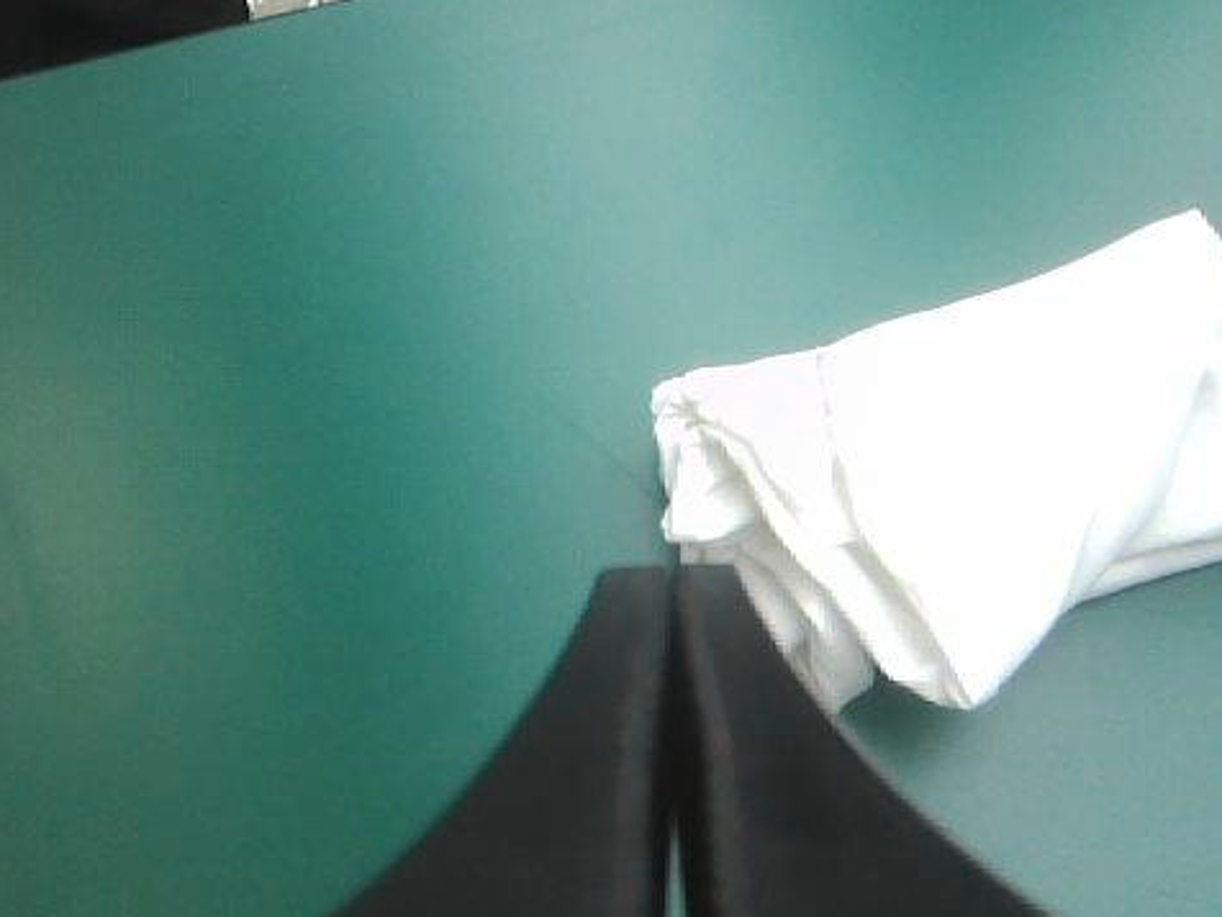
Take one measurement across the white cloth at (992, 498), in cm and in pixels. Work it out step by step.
Real size ~ 12.1 cm
Endpoints: (932, 310), (1038, 641)
Size in pixels = sqrt((1038 - 932)**2 + (641 - 310)**2) = 348 px
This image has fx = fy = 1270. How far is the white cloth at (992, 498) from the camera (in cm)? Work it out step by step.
Depth = focal length * real size / size in pixels = 1270 * 12.1 / 348 = 44.2 cm
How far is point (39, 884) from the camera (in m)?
0.43
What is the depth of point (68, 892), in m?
0.43
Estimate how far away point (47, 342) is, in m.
0.52
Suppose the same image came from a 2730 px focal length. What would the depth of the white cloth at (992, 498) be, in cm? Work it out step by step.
Depth = focal length * real size / size in pixels = 2730 * 12.1 / 348 = 94.9 cm
